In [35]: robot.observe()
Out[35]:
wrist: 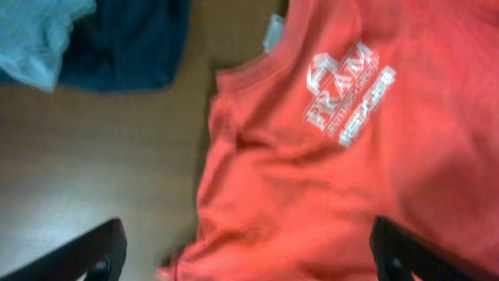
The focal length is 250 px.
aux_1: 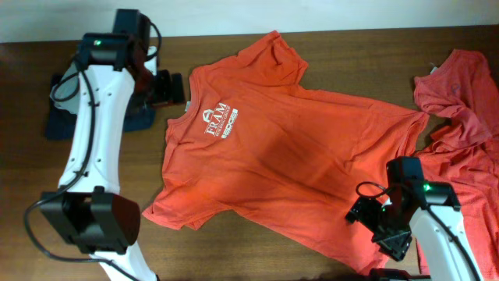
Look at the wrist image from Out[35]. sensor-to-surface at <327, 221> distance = 333 millimeters.
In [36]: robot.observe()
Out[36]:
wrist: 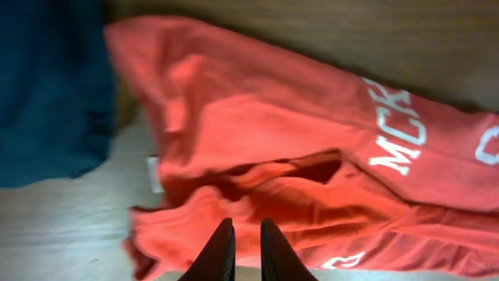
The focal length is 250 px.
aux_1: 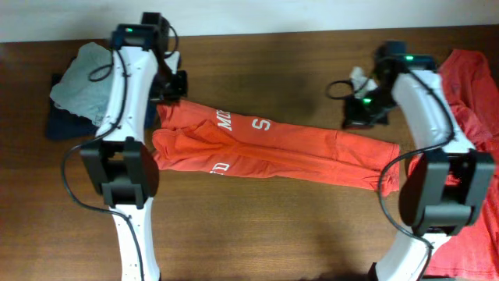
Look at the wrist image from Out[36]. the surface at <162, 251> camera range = 195 millimeters.
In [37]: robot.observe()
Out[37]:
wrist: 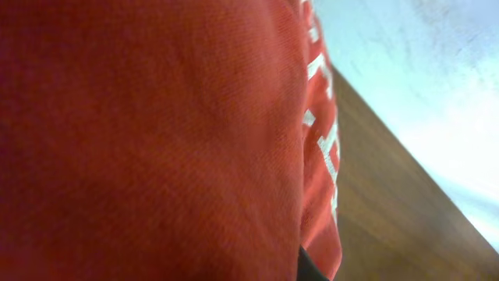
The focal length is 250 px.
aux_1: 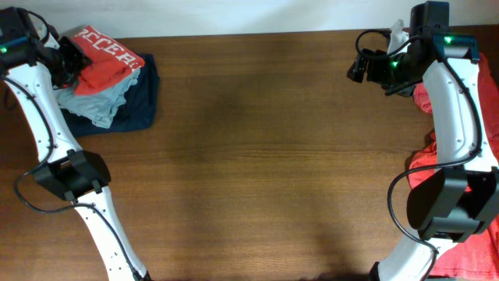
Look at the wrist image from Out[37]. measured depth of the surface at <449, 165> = 393 millimeters.
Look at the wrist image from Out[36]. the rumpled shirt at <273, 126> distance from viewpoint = 159 millimeters.
